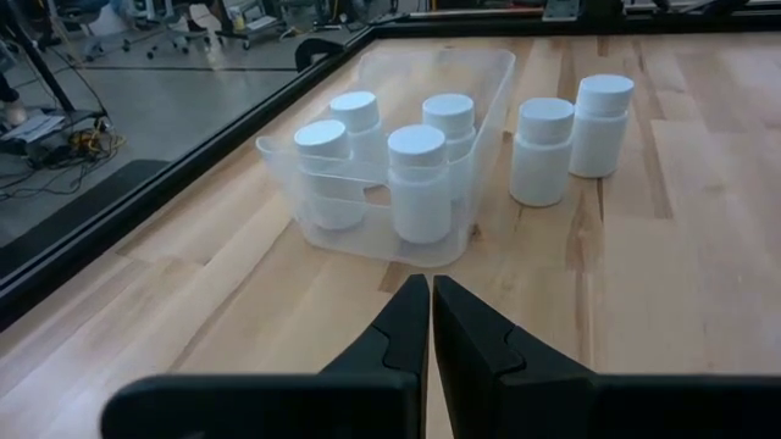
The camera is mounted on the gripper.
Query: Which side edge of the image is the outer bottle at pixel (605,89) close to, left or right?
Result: Right
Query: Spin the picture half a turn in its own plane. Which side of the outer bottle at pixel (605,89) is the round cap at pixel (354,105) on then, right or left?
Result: Right
